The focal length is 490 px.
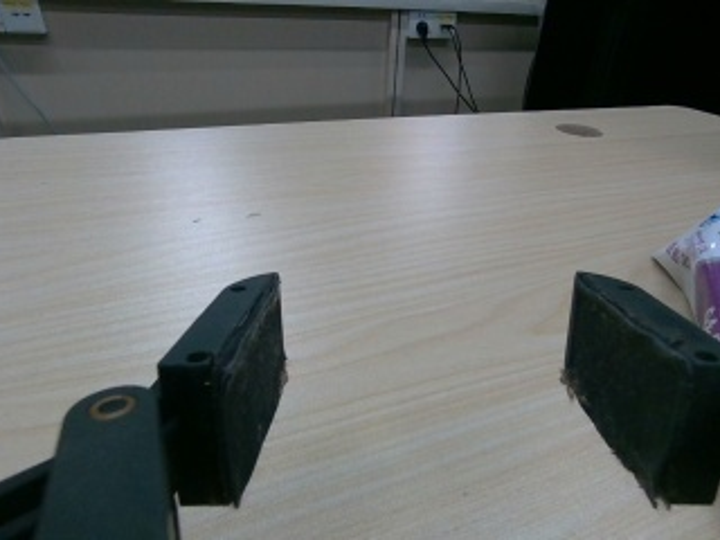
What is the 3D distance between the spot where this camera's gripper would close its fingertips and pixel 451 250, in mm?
161

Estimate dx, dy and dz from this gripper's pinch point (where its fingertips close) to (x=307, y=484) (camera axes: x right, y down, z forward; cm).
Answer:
(-3.1, 5.6, 3.2)

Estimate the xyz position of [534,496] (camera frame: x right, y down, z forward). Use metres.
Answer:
(0.052, 0.067, 0.142)

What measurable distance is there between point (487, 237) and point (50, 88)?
1441mm

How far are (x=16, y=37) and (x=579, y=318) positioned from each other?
1.562 metres

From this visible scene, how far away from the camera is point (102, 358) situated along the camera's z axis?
188mm

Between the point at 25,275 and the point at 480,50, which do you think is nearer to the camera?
the point at 25,275

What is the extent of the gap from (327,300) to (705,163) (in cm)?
40.4

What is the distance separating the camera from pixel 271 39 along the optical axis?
4.737 ft

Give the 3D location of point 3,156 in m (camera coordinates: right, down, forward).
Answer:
(-0.262, -0.084, 0.371)

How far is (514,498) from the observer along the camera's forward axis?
0.141 m

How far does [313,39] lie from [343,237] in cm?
139.0

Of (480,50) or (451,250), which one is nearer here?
(451,250)

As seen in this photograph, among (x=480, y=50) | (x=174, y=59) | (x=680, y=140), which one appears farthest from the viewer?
(x=480, y=50)

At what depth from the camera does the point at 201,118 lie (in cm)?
149.0

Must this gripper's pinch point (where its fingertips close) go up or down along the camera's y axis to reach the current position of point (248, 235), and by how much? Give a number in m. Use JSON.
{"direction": "up", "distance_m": 0.027}

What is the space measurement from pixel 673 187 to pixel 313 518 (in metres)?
0.372

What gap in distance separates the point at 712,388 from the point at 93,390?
0.593 ft

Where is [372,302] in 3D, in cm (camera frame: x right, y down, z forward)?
(0.6, 1.5, 22.5)

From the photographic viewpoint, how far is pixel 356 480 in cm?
14.6

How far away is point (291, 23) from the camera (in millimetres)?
1441

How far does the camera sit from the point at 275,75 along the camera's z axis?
1499 millimetres

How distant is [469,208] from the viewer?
1.050ft

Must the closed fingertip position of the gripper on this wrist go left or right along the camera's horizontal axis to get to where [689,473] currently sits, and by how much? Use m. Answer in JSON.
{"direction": "right", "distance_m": 0.032}

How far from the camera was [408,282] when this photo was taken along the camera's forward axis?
0.239 meters

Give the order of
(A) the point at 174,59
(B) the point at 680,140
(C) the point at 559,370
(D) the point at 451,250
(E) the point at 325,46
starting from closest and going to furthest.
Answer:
(C) the point at 559,370, (D) the point at 451,250, (B) the point at 680,140, (A) the point at 174,59, (E) the point at 325,46

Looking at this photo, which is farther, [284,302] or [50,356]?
[284,302]
